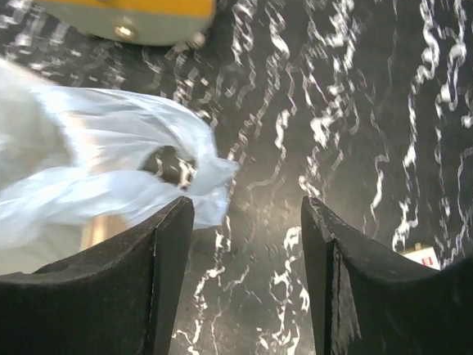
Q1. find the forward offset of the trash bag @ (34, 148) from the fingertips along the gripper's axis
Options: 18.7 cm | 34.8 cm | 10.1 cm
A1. 10.1 cm

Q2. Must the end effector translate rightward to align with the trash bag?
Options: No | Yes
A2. No

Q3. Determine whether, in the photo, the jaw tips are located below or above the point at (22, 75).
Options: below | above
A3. below

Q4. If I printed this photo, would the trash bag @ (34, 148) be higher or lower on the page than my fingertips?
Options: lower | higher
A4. higher

